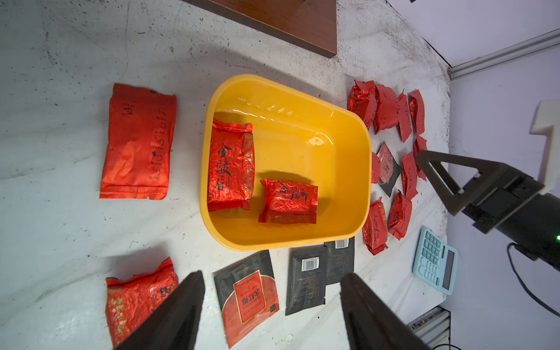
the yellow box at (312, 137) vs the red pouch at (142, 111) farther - The yellow box
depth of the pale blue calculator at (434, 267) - 20.6 in
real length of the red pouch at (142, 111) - 4.1 in
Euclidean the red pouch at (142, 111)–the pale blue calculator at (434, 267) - 27.9 in
